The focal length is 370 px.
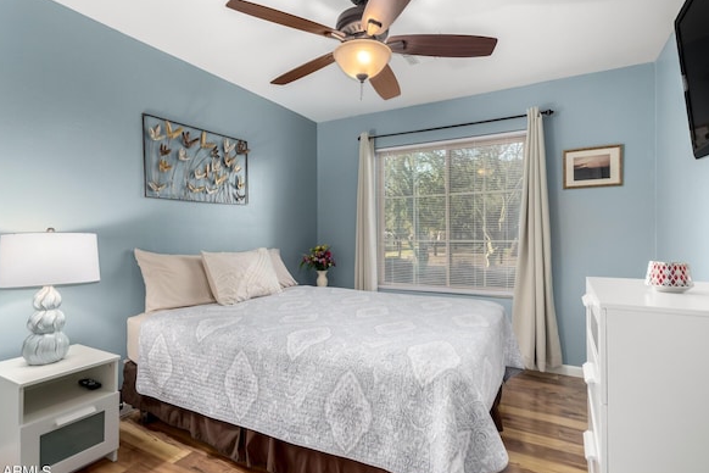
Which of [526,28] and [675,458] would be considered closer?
[675,458]

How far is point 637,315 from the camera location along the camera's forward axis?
1.08 m

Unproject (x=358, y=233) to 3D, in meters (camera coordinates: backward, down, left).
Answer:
(-4.05, -0.03, -0.05)

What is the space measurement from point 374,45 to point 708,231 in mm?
1961

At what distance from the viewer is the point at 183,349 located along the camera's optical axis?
2.02 meters

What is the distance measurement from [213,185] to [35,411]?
1884 millimetres

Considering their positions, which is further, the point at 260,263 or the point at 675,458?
the point at 260,263

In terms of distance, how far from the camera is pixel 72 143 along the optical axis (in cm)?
223

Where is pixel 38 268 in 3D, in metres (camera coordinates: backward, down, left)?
(-1.71, 0.15, 1.48)

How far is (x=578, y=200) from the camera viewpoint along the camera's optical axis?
3.19 m

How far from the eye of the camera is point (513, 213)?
11.3ft

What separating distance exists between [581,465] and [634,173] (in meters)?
2.30

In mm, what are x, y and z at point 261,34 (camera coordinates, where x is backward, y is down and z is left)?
(-2503, -1383, 639)

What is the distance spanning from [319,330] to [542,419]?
164cm

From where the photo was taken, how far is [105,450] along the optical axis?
190 centimetres

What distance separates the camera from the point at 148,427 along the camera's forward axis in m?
2.30

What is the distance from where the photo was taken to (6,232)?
1.94 metres

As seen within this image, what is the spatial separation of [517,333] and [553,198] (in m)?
1.25

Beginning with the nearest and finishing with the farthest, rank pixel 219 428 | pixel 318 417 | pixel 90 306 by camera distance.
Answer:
pixel 318 417
pixel 219 428
pixel 90 306

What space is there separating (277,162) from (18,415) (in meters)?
2.81

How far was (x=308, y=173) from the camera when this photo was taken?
4340 mm

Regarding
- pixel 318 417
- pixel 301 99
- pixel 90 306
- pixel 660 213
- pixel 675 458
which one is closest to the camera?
pixel 675 458

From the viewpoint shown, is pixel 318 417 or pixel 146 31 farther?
pixel 146 31
